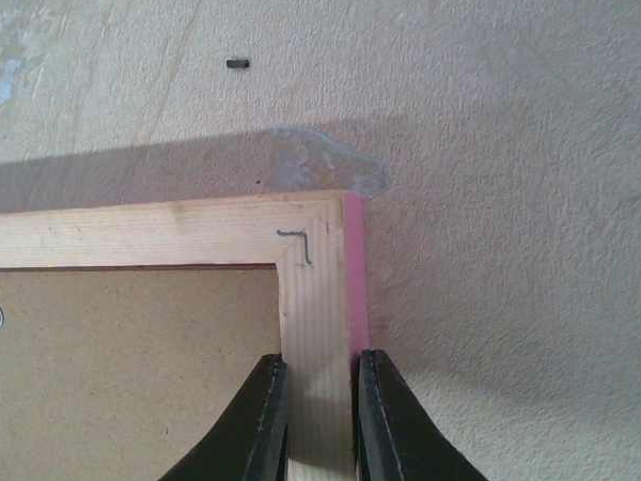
> Need depth of the spot at pixel 92,153 from the camera. Reply in plain English.
From the viewpoint of this photo, the spot at pixel 92,153 is 12.7 centimetres away.
> From where the camera is, is the spot at pixel 49,343 the more distant one compared to the spot at pixel 374,157? Yes or no?
Yes
> Compute the depth of the spot at pixel 454,17 in camera coordinates. Reply in plain English.
From where the picture was taken, the spot at pixel 454,17 is about 9.3 centimetres away.
> what is distance of the spot at pixel 403,101 to the camera
Reply in plain English.
Along the camera's viewing axis, the spot at pixel 403,101 is 9.8 centimetres out.
> Determine the distance from the spot at pixel 639,232 to the spot at pixel 454,17. Reply in plain English.
The direct distance between the spot at pixel 639,232 and the spot at pixel 454,17 works out to 6.1 centimetres.
